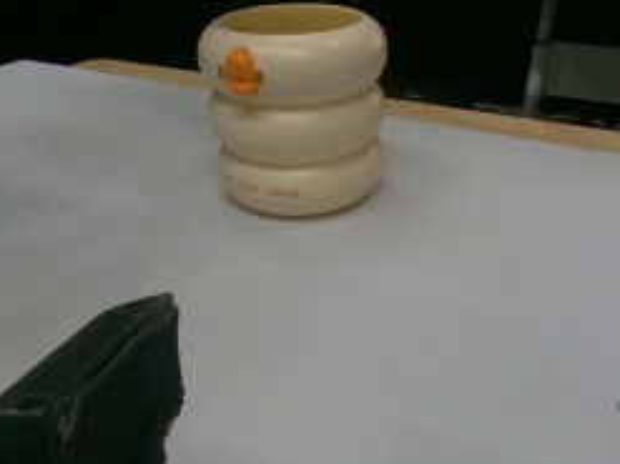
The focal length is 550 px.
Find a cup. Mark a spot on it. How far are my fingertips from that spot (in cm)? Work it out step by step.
Where the fingertips would meet: at (391, 327), depth ≈ 11.2 cm
Cup: at (292, 56), depth ≈ 26.2 cm
Forward = object depth - fingertip depth = 26.2 - 11.2 = 15.0 cm
Right of the fingertips ≈ -3.6 cm
Down from the fingertips ≈ -12.2 cm
Distance = √(forward² + right² + down²) = √(15.0² + (-3.6)² + (-12.2)²) = 19.7 cm
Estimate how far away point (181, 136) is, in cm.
42.3
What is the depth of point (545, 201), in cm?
32.9
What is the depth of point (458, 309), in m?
0.251
